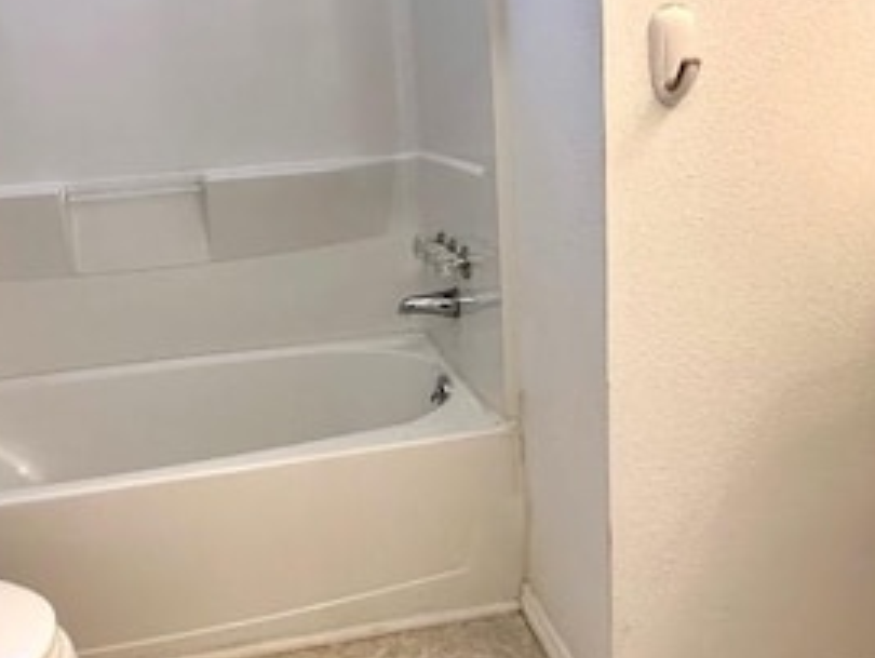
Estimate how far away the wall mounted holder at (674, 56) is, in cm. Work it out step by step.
Edges: (662, 5), (678, 105)
Real span ≈ 12.9 cm
Span in the image = √((678 - 662)² + (105 - 5)²) = 101 px
Focal length ≈ 930 px
Distance from the camera = focal length × real span / span in the image = 930 × 12.9 / 101 = 118.8 cm
